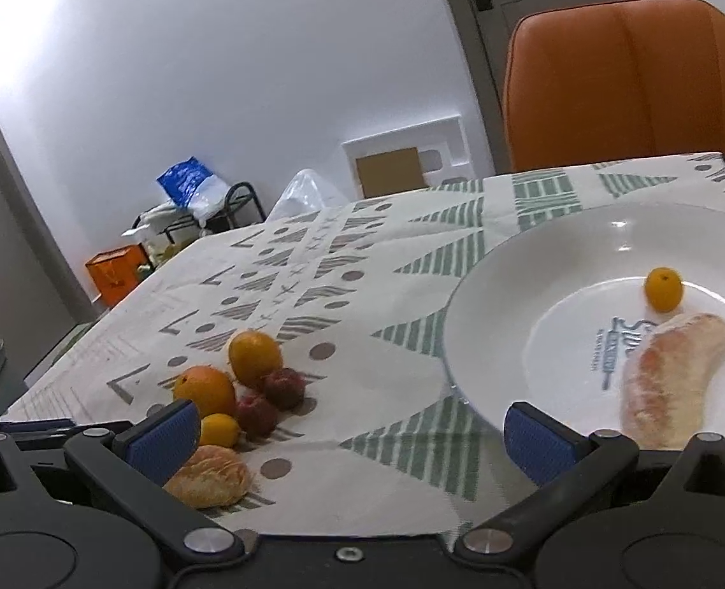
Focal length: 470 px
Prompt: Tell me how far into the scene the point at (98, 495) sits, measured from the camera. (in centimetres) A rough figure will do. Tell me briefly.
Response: 7 cm, roughly.

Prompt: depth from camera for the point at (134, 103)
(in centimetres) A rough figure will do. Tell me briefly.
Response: 191 cm, roughly.

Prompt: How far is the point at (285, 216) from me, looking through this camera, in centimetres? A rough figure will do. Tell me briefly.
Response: About 174 cm from the camera.

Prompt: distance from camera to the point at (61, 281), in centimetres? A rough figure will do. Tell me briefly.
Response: I'd estimate 245 cm.

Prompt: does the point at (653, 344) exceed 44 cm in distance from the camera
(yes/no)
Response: no

